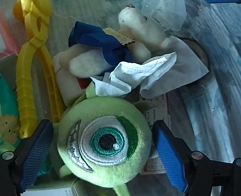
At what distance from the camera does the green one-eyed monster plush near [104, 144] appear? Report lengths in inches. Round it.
Roughly 4 in
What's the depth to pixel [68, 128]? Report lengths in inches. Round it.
Roughly 4 in
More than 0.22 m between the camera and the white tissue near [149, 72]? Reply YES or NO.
NO
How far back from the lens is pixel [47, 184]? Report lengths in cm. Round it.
Roughly 10 cm
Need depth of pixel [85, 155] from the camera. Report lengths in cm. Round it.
Roughly 10 cm
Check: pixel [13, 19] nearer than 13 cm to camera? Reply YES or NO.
NO
